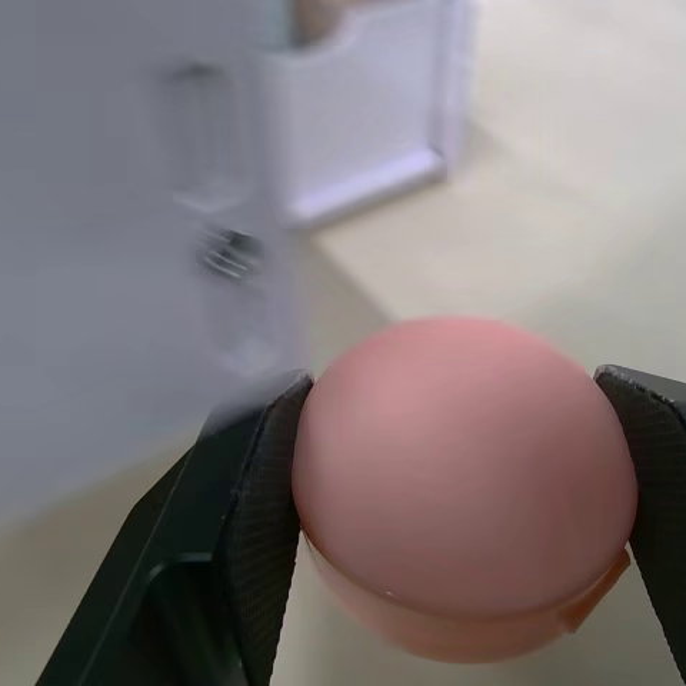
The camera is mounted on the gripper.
(1) Quick check: the pink makeup sponge wider than 3 cm? Yes or no?
Solution: yes
(2) Depth reading at the pink makeup sponge? Tell me briefly.
Solution: Maybe 7.4 cm.
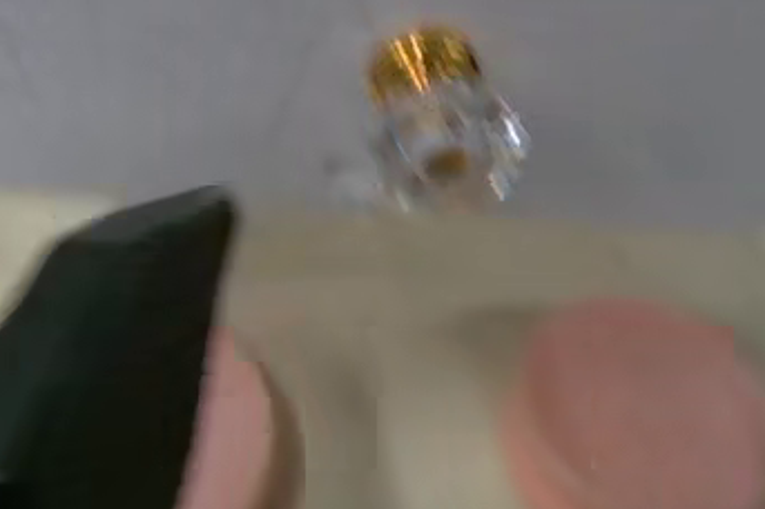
(3) Depth reading at the gold knob? Tell me briefly.
Solution: Maybe 9.8 cm.
